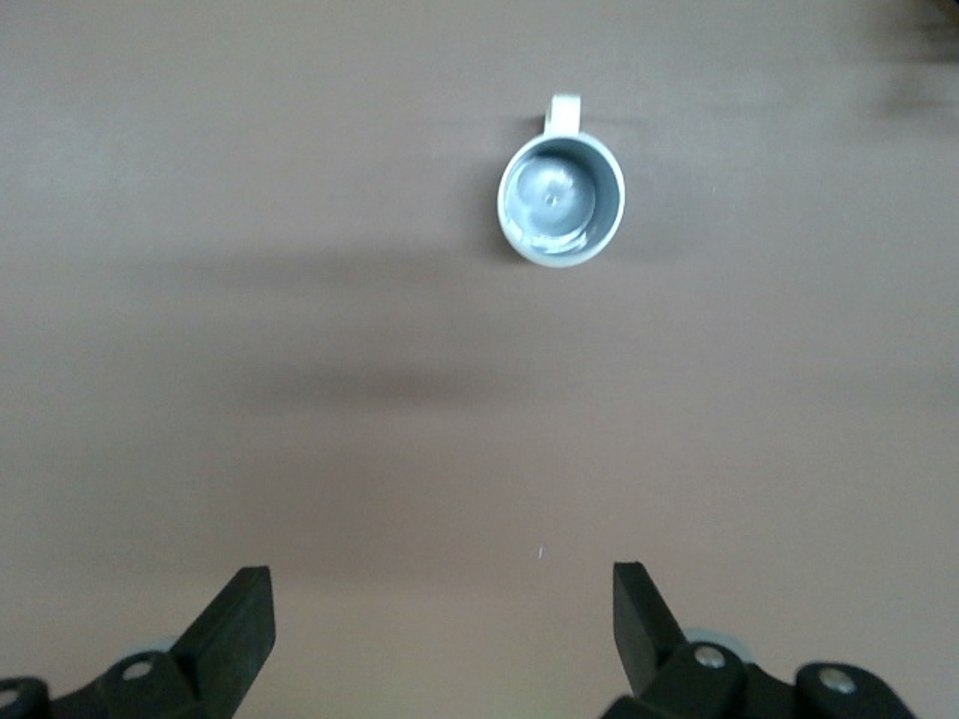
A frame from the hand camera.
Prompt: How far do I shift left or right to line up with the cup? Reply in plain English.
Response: 75 mm right, approximately.

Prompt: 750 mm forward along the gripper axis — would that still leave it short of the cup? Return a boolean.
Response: false

